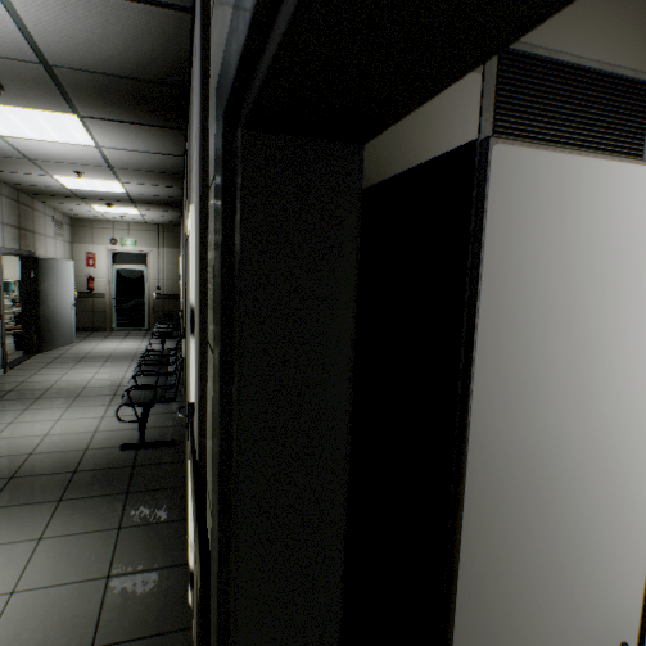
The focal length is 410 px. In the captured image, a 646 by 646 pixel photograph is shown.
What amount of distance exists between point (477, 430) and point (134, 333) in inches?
500

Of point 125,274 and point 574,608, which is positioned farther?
point 125,274

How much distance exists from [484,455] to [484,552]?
0.22 meters

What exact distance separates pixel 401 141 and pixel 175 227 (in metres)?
12.3

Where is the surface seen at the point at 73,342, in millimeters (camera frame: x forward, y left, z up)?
(9832, 6164, -471)

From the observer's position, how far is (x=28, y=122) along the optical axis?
3957mm

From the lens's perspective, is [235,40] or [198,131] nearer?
[235,40]

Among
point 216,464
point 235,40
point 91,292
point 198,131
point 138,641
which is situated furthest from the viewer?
point 91,292

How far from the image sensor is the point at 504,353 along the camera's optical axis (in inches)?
34.0

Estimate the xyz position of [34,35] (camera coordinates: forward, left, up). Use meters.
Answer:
(2.47, 1.81, 1.80)

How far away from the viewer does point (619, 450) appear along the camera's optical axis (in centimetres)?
101

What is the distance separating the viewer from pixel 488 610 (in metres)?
0.93

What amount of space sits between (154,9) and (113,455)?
3.75m

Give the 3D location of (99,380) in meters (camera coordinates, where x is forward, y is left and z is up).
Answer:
(6.72, 3.77, -0.97)

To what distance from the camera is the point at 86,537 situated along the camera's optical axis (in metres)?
2.78

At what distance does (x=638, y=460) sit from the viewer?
104 cm

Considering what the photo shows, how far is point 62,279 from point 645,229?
35.2 feet

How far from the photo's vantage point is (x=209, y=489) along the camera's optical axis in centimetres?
126

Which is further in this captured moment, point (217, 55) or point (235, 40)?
point (217, 55)

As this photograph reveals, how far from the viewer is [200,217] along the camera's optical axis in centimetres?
130

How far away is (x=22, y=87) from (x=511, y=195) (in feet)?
13.2

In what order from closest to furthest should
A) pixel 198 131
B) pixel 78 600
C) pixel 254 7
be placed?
pixel 254 7 < pixel 198 131 < pixel 78 600

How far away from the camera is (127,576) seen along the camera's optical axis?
246 cm
